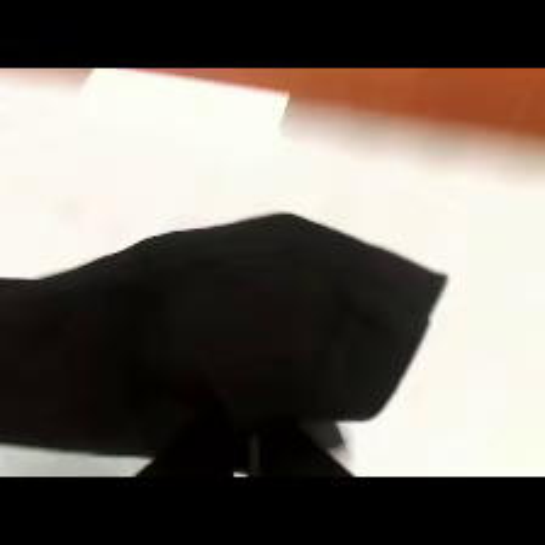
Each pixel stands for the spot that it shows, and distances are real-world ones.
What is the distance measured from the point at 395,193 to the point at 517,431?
0.259 m

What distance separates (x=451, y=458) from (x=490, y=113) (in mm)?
353

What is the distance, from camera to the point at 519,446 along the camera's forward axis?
0.491 metres

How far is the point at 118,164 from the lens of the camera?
69.9 centimetres

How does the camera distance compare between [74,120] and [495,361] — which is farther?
[74,120]

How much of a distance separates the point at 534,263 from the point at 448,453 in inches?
7.71

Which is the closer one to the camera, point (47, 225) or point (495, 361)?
point (495, 361)

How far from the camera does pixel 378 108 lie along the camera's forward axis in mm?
611

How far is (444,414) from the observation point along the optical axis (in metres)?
0.515

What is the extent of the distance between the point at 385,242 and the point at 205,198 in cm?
21.4

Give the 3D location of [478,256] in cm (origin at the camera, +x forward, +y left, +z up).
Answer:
(54.4, -23.5, 4.5)

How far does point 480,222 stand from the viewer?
55.2 cm

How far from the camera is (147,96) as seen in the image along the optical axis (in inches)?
28.35

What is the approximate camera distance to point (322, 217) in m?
0.604

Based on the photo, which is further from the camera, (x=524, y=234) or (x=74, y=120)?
(x=74, y=120)

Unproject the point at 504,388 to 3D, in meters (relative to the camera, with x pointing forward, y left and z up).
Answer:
(0.508, -0.243, -0.078)

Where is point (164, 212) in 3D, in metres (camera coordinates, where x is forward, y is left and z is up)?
(0.655, 0.085, 0.106)

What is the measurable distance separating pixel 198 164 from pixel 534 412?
443mm

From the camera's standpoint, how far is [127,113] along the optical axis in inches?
28.35

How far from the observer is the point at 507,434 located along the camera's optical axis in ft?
1.629

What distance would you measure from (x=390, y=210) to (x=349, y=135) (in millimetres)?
110
